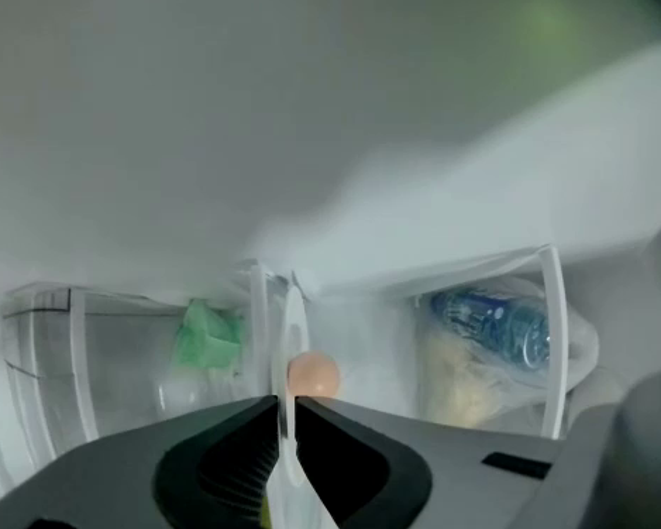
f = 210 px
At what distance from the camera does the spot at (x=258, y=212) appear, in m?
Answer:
Approx. 0.100 metres.
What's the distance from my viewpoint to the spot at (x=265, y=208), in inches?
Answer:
Approx. 3.9 inches.
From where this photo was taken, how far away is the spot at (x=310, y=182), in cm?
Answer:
Approx. 8.9 centimetres.
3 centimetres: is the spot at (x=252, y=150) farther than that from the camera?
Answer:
Yes.
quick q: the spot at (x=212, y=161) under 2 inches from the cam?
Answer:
No.
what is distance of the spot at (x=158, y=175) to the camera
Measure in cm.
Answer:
Approx. 6.6 centimetres.
